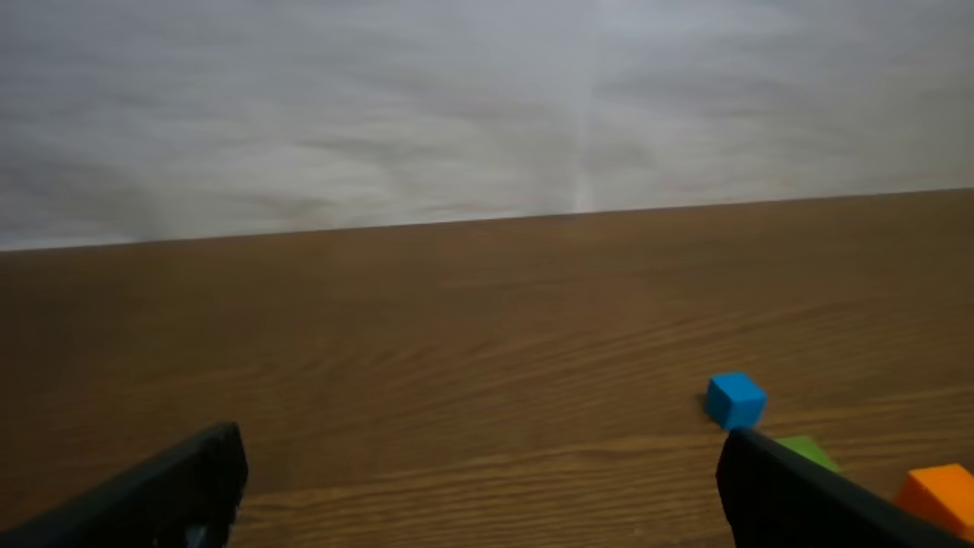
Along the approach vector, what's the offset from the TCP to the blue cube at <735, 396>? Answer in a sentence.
Ignoring sideways offset, the blue cube at <735, 396> is ahead of the fingertips along the approach axis by 199 mm.
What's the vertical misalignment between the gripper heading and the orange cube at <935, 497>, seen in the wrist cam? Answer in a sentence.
In the gripper frame, the orange cube at <935, 497>'s up/down displacement from the approach line is 111 mm down.
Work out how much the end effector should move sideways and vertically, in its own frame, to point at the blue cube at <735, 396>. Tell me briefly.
You'd move 162 mm right and 146 mm down.
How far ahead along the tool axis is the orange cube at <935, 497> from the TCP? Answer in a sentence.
Ignoring sideways offset, the orange cube at <935, 497> is ahead of the fingertips along the approach axis by 93 mm.
